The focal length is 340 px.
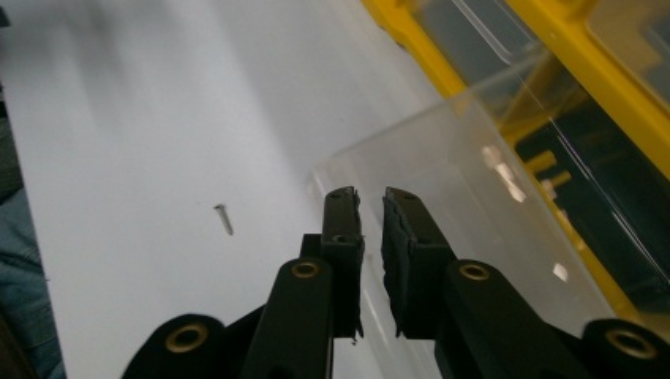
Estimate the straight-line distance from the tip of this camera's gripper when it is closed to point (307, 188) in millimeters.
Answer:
142

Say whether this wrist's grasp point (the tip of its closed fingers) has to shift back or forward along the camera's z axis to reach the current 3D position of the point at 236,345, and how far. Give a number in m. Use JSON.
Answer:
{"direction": "back", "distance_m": 0.055}

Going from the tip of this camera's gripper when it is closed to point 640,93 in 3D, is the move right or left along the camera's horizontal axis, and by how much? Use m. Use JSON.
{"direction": "right", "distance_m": 0.095}

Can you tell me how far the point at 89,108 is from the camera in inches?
12.20

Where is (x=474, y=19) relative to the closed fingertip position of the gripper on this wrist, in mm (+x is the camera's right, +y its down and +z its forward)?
(57, -86, 48)

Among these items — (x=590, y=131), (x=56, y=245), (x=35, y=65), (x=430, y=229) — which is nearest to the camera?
(x=430, y=229)

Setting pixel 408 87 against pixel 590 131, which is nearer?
pixel 590 131

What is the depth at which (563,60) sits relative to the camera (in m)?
0.133

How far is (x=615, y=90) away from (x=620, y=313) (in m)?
0.139

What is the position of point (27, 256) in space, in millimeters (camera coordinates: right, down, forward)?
(-333, 73, 370)

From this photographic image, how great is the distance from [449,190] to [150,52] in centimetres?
29.1

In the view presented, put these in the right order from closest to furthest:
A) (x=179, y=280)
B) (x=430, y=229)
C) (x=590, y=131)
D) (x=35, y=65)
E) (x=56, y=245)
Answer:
(x=430, y=229)
(x=590, y=131)
(x=179, y=280)
(x=56, y=245)
(x=35, y=65)

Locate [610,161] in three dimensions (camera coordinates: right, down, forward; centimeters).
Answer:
(17.0, -1.7, 20.9)

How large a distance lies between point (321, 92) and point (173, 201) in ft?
0.474

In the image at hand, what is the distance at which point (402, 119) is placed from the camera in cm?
25.4

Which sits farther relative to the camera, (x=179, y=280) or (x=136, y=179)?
(x=136, y=179)

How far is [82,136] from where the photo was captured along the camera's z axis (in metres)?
0.301

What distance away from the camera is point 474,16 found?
0.160 m

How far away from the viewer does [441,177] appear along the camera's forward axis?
233 millimetres

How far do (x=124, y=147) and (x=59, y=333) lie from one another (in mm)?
149

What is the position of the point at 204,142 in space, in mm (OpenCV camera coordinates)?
(-105, -38, 278)

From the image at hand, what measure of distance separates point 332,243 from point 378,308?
16.2 centimetres

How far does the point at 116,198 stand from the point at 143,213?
1.20 inches

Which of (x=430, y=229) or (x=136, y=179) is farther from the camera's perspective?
(x=136, y=179)

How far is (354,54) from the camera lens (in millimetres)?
278

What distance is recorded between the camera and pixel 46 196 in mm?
288

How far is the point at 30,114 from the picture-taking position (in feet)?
1.046
